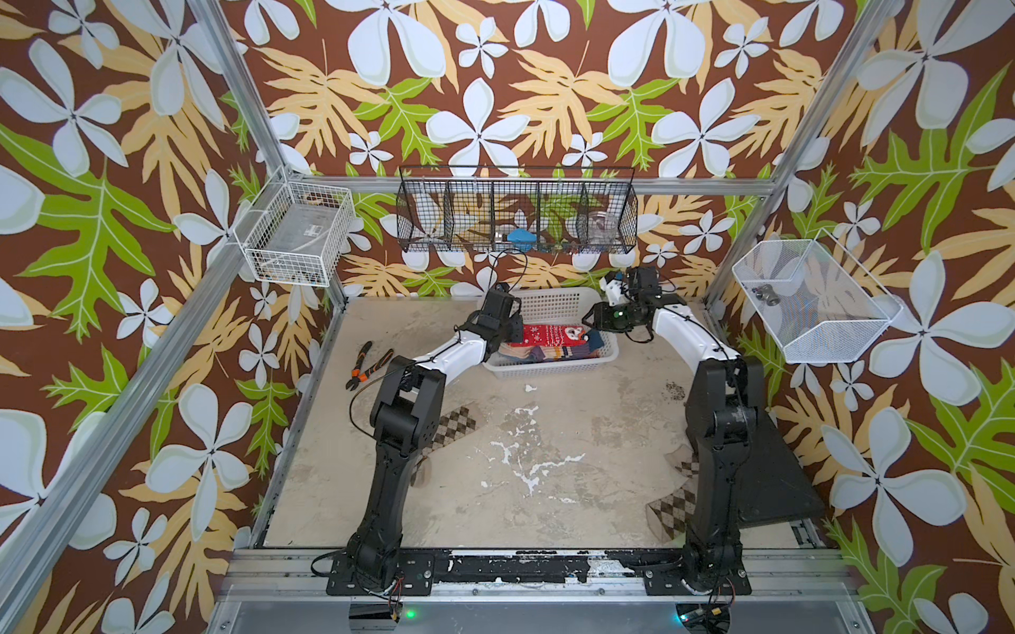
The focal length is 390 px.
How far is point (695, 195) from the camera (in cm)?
98.5
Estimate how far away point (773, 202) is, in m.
0.974
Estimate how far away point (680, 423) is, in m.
0.957
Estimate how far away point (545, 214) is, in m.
1.000
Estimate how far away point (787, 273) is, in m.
0.932
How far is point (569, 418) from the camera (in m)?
0.971
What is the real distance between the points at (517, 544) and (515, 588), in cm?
7.5
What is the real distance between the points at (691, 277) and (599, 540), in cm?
82.2
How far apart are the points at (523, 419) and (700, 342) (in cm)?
47.5
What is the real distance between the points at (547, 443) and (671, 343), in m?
0.386
